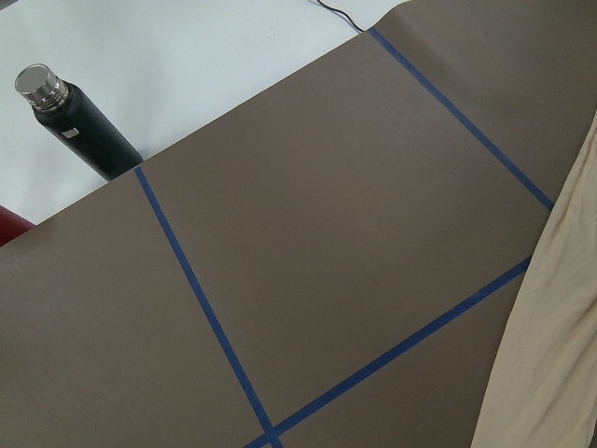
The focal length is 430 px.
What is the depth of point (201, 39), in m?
0.85
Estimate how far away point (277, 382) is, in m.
0.47
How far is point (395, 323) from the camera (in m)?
0.48
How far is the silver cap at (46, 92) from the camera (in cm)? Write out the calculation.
Real size ≈ 6.2 cm
Edge pixels: (24, 70), (59, 105)
Size in pixels = sqrt((59 - 24)^2 + (105 - 70)^2) = 49 px
Depth = focal length * real size / size in pixels = 430 * 6.2 / 49 = 54.4 cm
